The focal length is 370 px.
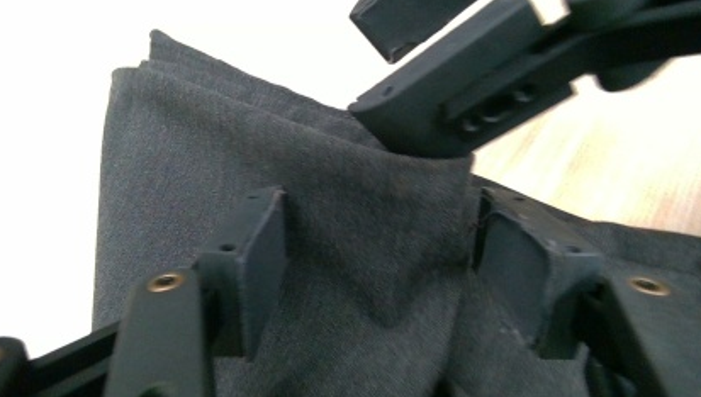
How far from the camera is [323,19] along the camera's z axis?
8.60 inches

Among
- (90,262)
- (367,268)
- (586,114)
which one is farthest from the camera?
(586,114)

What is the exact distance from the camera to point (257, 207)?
8.3 cm

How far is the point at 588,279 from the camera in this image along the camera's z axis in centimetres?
6.4

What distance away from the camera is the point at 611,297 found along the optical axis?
0.061 m

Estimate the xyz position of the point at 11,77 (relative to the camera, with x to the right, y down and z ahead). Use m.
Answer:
(-0.182, -0.065, 0.197)

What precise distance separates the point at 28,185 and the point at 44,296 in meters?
0.056

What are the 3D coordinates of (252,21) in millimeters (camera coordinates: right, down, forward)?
(-59, -106, 219)

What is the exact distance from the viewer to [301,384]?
0.301ft

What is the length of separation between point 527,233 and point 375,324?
0.044m

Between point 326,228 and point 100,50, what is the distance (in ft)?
0.652

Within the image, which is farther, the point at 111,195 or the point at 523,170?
the point at 523,170

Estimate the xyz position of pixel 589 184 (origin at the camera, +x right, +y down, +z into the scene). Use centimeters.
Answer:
(10.7, -0.6, 16.3)

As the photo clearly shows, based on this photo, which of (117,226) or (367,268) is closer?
(367,268)

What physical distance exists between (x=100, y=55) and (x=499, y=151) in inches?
8.69

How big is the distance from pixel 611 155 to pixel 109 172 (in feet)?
0.684

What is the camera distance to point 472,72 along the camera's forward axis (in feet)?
0.240

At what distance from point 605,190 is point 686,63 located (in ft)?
0.354

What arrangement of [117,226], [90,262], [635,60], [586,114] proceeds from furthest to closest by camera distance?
[586,114] > [90,262] > [117,226] > [635,60]

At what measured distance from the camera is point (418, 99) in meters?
0.073

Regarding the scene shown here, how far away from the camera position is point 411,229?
86 mm

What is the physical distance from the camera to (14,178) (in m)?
0.166

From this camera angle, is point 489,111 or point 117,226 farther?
point 117,226
